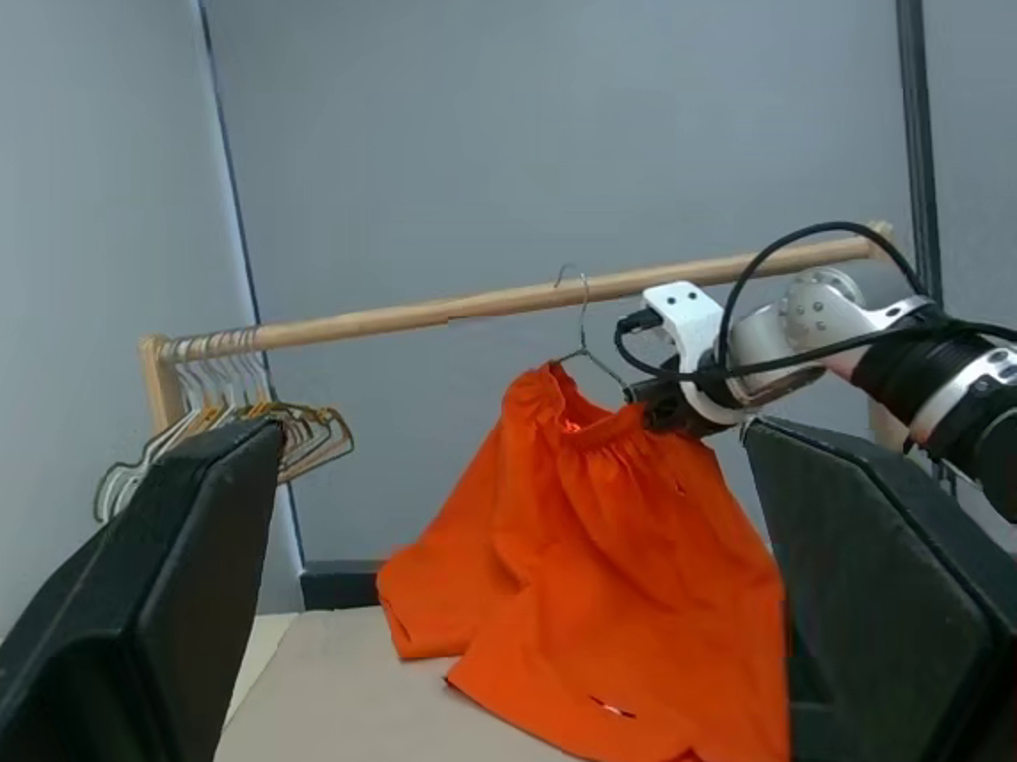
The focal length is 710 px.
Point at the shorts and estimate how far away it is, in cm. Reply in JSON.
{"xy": [591, 581], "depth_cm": 57.5}
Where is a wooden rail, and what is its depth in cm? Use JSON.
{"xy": [468, 308], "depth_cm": 64.6}
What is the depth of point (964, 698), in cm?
6.2
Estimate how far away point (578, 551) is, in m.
0.595
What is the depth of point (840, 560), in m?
0.080
